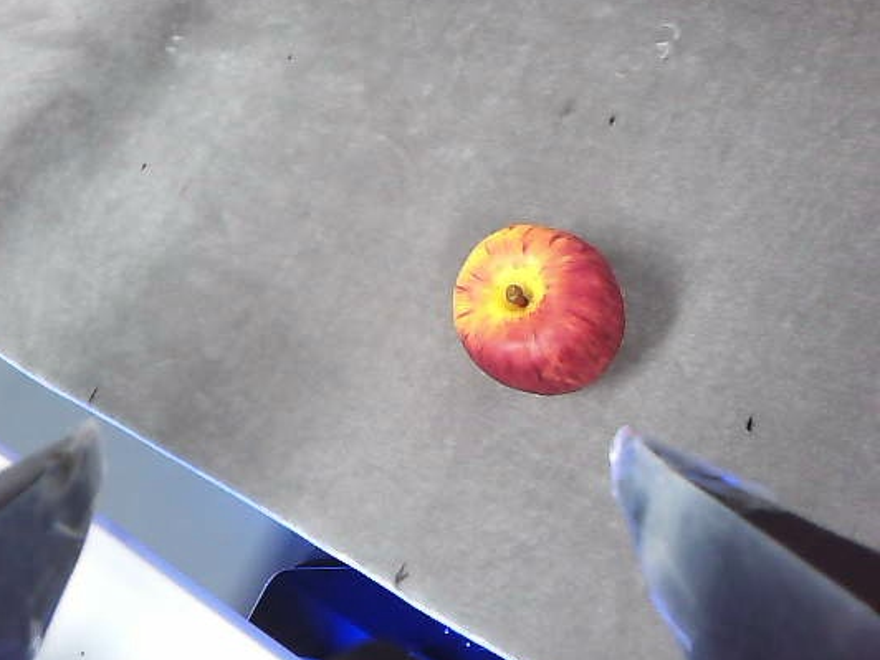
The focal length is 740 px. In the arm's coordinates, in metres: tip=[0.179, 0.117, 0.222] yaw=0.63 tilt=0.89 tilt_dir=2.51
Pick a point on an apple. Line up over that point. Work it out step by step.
Apple: pixel (540, 310)
Going straight down, the gripper lands at: (535, 587)
Gap right in the image ≈ 0.020 m
Gap up in the image ≈ 0.095 m
Image right, in the arm's axes = (cos(yaw), sin(yaw)) = (cos(0.63), sin(0.63)) = (0.808, 0.589)
Image up, in the arm's axes = (-sin(yaw), cos(yaw)) = (-0.589, 0.808)
Move = gap right × image right + gap up × image up = 0.020 × (0.808, 0.589) + 0.095 × (-0.589, 0.808) = (-0.040, 0.089) m
New position = tip + move = (0.179, 0.117) + (-0.040, 0.089) = (0.139, 0.206) m
Distance to move = √((-0.040)² + 0.089²) = 0.098 m
Lined up already (within 0.02 m)? 0.098 ≥ 0.02, so no
